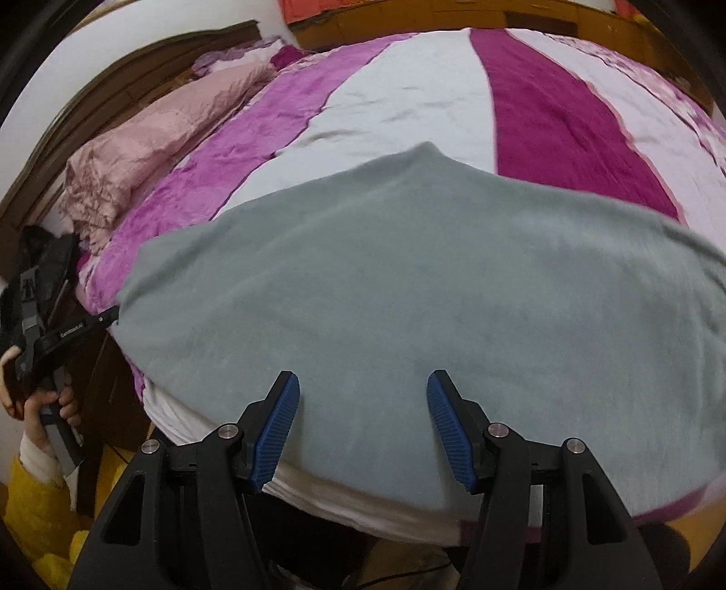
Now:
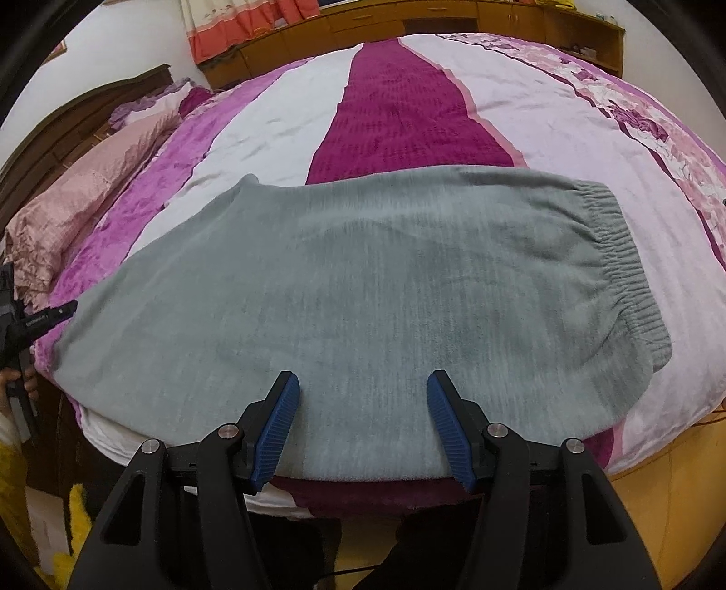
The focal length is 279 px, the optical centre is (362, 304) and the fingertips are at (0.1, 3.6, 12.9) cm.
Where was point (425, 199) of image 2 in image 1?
[637, 241]
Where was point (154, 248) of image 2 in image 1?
[278, 201]
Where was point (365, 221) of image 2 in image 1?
[585, 246]
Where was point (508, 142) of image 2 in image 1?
[670, 190]
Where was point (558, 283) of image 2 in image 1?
[715, 354]
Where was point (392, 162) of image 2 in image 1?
[586, 180]
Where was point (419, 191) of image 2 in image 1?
[630, 229]
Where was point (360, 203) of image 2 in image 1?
[579, 222]
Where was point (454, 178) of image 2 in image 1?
[658, 227]
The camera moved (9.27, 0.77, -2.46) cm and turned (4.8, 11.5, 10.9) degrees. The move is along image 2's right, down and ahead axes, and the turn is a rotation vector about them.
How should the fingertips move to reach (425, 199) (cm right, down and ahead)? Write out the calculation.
Same point in image 1: (637, 241)
Lens distortion: too large to triangulate
Depth by eye ≈ 15.6 cm
Right of the camera ≈ 3.8 cm
Down from the camera ≈ -6.3 cm
From the fingertips = (right, down, depth) - fingertips = (3.8, -6.3, 15.6) - (0.1, 3.6, 12.9) = (3.7, -9.9, 2.7) cm
Would closing now pinch that exact spot? no
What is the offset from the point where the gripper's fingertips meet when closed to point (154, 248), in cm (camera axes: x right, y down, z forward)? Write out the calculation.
Same point in image 1: (278, 201)
Lens distortion: too large to triangulate
Depth by eye ≈ 23.3 cm
Right of the camera ≈ -22.3 cm
Down from the camera ≈ -6.0 cm
From the fingertips = (right, down, depth) - fingertips = (-22.3, -6.0, 23.3) - (0.1, 3.6, 12.9) = (-22.4, -9.6, 10.4) cm
Would closing now pinch that exact spot? no
